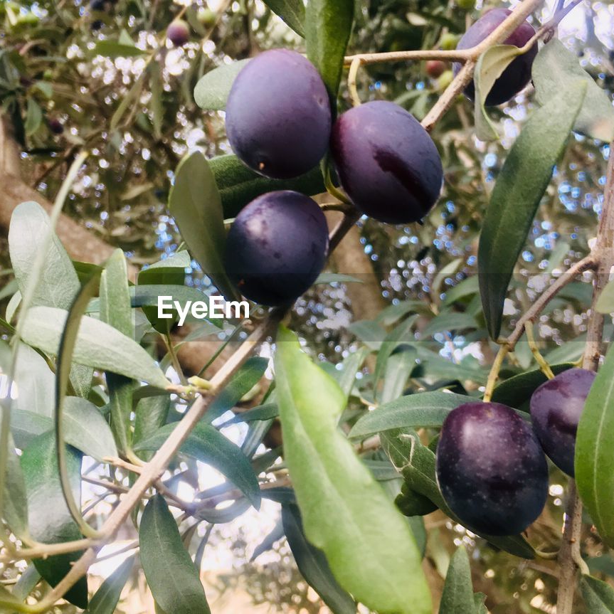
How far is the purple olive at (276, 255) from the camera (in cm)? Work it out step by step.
Endpoints: (276, 191), (276, 306)
Actual size ≈ 2.0 cm
Size in the image = 306 − 191 = 115 px
Focal length ≈ 710 px
Depth = focal length × actual size / size in the image = 710 × 2.0 / 115 = 12.3 cm
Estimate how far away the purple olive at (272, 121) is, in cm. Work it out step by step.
Endpoints: (278, 48), (278, 179)
Actual size ≈ 2.2 cm
Size in the image = 179 − 48 = 131 px
Depth = focal length × actual size / size in the image = 710 × 2.2 / 131 = 11.9 cm
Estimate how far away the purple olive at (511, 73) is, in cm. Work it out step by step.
Endpoints: (495, 7), (495, 106)
Actual size ≈ 2.4 cm
Size in the image = 106 − 7 = 99 px
Depth = focal length × actual size / size in the image = 710 × 2.4 / 99 = 17.2 cm
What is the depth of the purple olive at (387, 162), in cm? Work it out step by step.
Endpoints: (387, 101), (387, 223)
Actual size ≈ 2.1 cm
Size in the image = 223 − 101 = 122 px
Depth = focal length × actual size / size in the image = 710 × 2.1 / 122 = 12.2 cm
